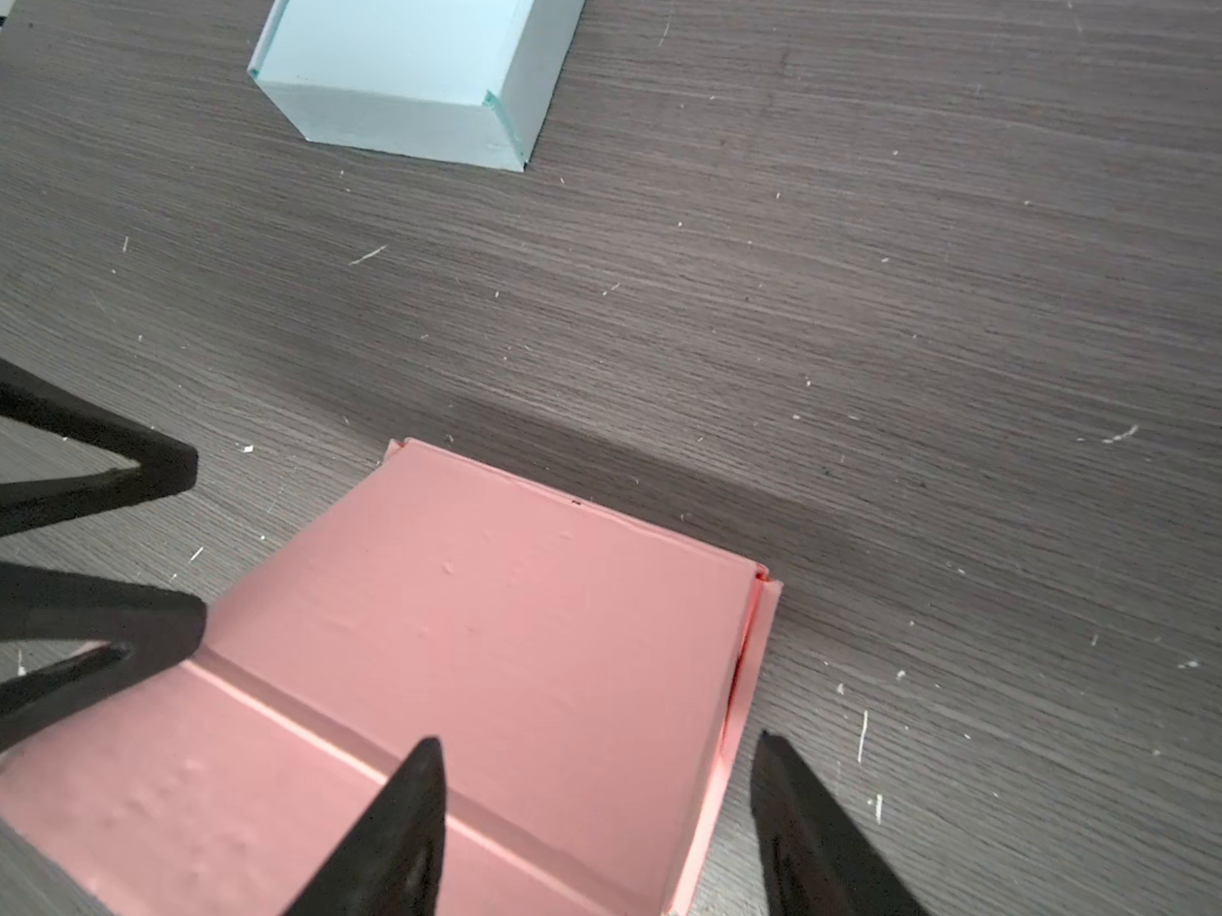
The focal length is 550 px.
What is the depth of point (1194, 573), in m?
0.183
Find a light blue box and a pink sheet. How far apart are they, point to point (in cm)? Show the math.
Light blue box: pixel (411, 48), depth ≈ 26.3 cm
Pink sheet: pixel (477, 610), depth ≈ 15.9 cm
Difference across the image ≈ 22.9 cm
Depth difference = 26.3 − 15.9 = 10.4 cm
Total distance = √(difference across the image² + depth difference²) = √(22.9² + 10.4²) = 25.2 cm
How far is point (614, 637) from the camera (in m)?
0.154
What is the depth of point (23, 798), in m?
0.117
